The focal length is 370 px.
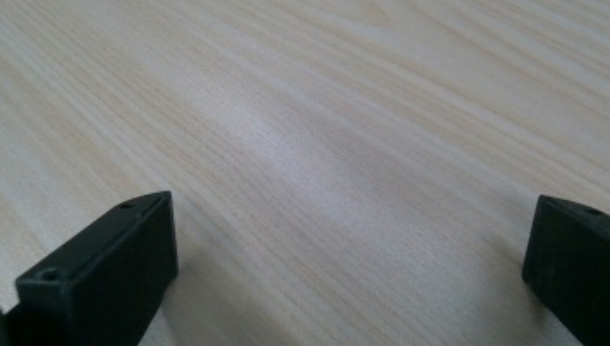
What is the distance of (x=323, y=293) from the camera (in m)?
0.096

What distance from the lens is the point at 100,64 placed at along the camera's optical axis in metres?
0.133

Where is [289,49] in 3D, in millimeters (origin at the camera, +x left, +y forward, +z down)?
(5, 135, -45)

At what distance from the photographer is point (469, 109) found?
122mm

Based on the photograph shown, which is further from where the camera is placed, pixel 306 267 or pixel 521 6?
pixel 521 6

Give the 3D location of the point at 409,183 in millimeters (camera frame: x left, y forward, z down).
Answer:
(-31, 110, 3)

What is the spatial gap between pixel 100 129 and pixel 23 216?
0.108ft

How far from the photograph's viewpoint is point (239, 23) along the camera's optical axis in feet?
0.465

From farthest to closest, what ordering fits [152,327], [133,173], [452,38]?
[452,38] → [133,173] → [152,327]

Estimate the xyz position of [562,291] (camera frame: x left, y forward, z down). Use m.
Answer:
(-0.054, 0.076, 0.025)

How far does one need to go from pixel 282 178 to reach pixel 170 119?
43 millimetres

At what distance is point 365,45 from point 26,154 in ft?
0.385

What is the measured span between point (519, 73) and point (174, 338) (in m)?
0.136

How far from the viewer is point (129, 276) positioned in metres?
0.065

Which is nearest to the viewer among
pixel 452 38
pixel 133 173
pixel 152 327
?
pixel 152 327

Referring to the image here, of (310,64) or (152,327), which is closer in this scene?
(152,327)

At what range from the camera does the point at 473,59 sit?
13.2cm

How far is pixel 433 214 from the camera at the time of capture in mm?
105

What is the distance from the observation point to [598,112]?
120 mm

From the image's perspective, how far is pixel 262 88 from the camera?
5.00 inches

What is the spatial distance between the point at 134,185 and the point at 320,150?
0.185 feet

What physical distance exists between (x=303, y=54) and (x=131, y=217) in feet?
0.288

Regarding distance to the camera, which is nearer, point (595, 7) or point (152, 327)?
point (152, 327)
